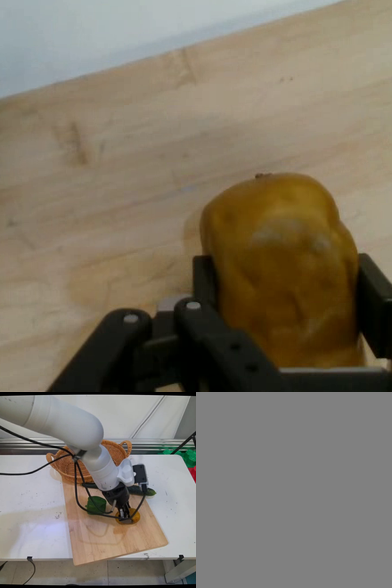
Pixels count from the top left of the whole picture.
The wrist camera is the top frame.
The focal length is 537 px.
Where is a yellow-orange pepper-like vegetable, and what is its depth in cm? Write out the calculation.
Location: (283, 261)
Opposite edges: (217, 276), (358, 266)
Size in pixels = sqrt((358 - 217)^2 + (276 - 266)^2) = 141 px
Real size ≈ 4.3 cm
Depth = focal length * real size / size in pixels = 537 * 4.3 / 141 = 16.4 cm
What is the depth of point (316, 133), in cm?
24.0
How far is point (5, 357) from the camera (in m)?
0.237
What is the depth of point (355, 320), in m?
0.162
